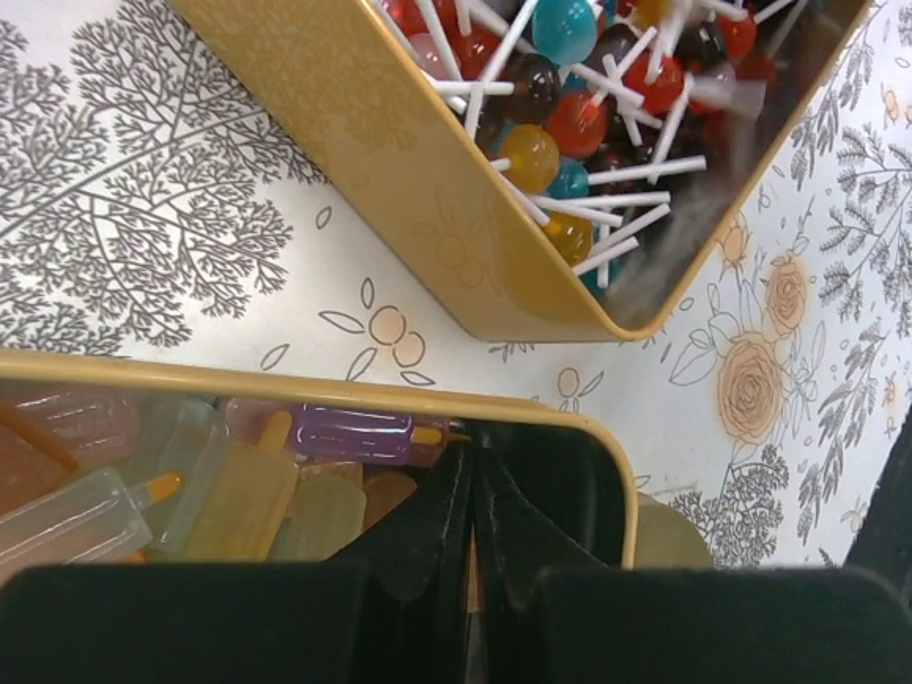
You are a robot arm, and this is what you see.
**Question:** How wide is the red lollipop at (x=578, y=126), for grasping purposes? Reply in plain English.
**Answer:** 1.3 cm wide.

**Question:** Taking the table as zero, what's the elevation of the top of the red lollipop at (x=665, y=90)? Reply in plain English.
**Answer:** Its top is 3.0 cm up.

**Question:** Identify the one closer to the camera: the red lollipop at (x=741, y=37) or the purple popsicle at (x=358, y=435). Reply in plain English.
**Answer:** That would be the purple popsicle.

